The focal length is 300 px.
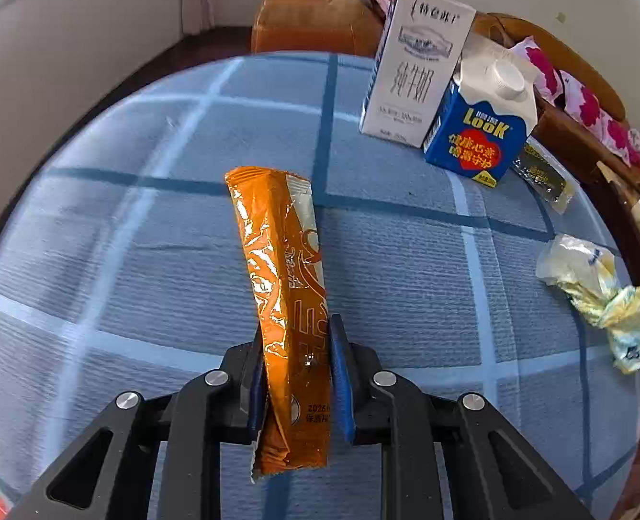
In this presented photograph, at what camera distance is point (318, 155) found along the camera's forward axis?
0.659ft

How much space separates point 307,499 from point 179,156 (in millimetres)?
213

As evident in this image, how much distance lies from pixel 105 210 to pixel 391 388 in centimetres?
17.9

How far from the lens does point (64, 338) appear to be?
10.2 cm

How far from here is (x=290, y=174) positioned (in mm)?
158

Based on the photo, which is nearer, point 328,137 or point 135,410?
point 135,410

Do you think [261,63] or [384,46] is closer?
[384,46]

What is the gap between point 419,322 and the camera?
0.147m

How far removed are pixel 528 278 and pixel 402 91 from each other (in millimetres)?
164

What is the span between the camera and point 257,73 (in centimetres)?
25.0

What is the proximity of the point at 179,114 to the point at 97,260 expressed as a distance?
0.141 metres

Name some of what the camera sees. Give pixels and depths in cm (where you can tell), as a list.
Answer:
- long orange snack wrapper (285,281): 11.2 cm
- white milk carton (414,70): 17.2 cm
- blue carton (476,127): 18.3 cm
- bag (587,281)

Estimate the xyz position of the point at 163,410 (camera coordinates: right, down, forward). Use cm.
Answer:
(-4.4, 4.4, 6.8)

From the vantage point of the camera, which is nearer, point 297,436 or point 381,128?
point 297,436

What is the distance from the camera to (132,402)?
0.061m

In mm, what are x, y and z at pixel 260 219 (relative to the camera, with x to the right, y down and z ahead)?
(-26, -18, 127)

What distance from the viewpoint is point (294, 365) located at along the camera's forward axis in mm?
95

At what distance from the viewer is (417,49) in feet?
0.517
